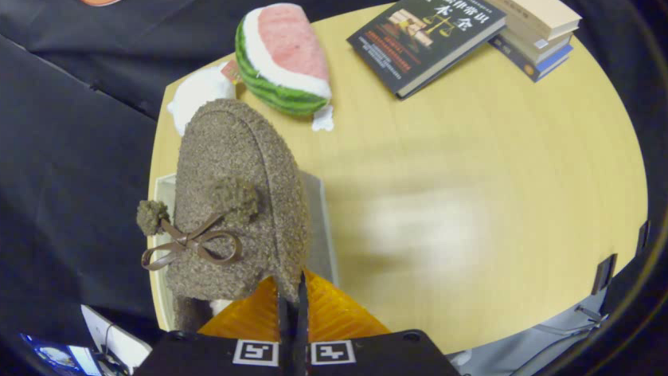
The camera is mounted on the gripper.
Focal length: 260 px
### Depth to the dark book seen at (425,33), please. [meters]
0.336 m.

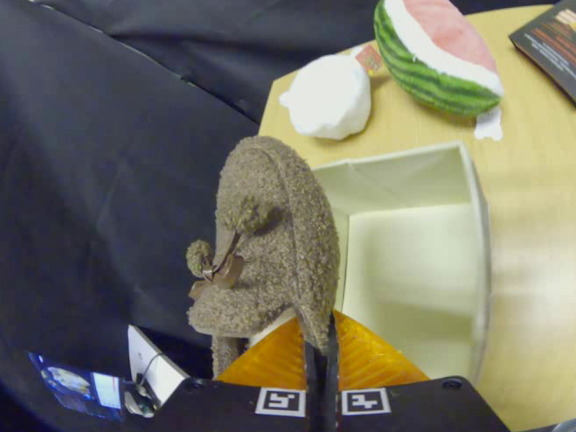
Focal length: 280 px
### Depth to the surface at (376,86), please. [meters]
0.444 m.

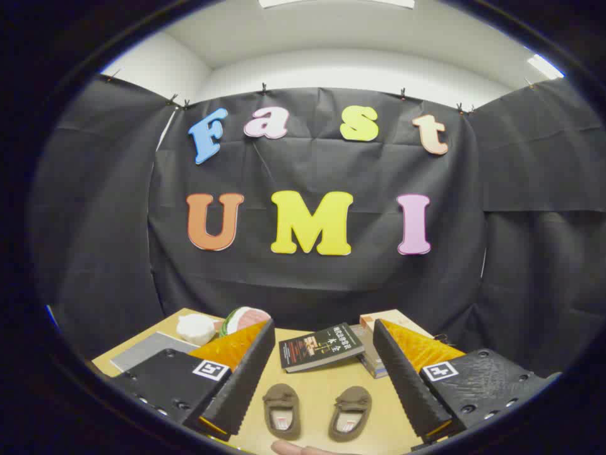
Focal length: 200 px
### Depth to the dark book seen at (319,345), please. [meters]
0.542 m.

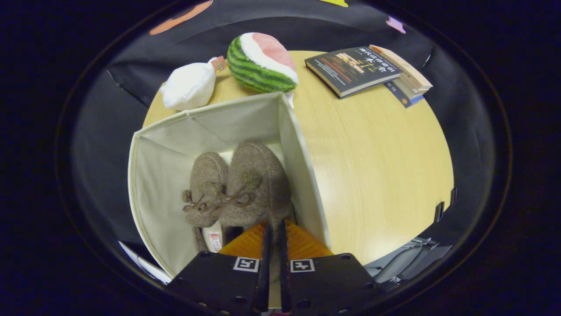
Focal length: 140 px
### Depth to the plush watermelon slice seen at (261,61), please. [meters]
0.201 m.

